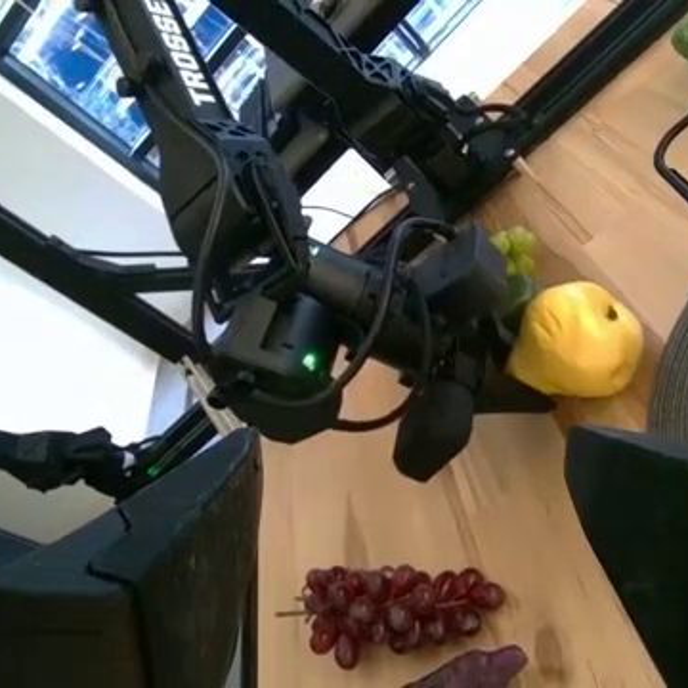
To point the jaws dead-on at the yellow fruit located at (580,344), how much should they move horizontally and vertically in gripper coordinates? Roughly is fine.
12 cm to the right; 7 cm down.
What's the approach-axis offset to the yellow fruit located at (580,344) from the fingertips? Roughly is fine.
25 cm.
